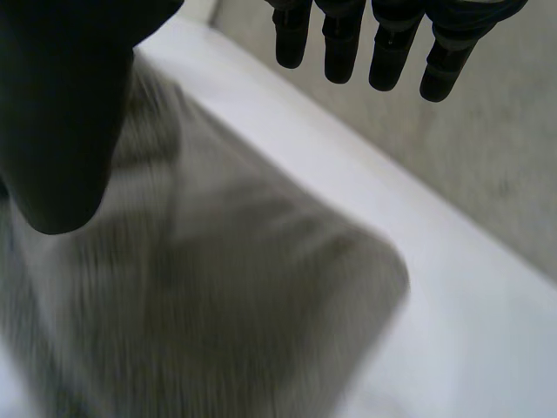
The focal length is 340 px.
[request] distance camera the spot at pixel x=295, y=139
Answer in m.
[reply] 0.507 m
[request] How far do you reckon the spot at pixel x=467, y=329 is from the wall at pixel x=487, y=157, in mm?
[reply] 367 mm
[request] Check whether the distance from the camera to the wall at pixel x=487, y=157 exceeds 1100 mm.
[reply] No
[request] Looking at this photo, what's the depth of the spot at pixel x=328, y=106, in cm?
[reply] 73.4 cm
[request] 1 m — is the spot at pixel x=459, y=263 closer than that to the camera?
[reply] Yes
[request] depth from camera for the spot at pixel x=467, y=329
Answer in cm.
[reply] 31.3 cm
